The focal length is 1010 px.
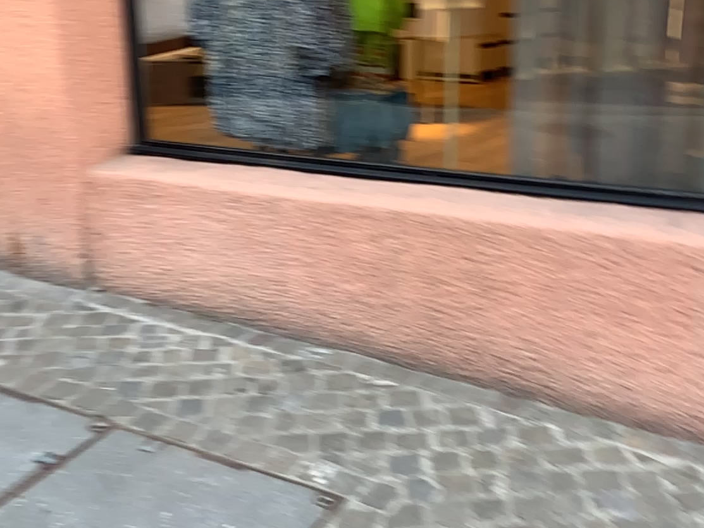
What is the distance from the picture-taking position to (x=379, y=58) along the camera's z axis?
3.96 metres

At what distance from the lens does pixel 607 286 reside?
2.63 metres

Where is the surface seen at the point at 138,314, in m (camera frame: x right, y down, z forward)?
(-0.71, 0.17, 3.37)

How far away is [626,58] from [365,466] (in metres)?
1.37

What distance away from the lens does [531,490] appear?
2.41 meters

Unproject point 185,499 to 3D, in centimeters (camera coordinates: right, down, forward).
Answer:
(-39, 55, 239)

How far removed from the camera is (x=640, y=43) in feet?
9.28

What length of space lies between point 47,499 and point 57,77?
1.52 metres

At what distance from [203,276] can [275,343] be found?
357 millimetres

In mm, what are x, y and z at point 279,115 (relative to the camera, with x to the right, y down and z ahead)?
(-255, -529, 3573)

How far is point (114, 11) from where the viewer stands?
11.2 ft

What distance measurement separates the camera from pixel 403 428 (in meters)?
2.67

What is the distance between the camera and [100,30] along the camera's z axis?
11.1 feet

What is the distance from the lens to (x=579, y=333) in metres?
2.70

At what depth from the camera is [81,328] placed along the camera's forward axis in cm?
326

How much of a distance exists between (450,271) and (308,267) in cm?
48

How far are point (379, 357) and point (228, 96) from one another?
124 centimetres
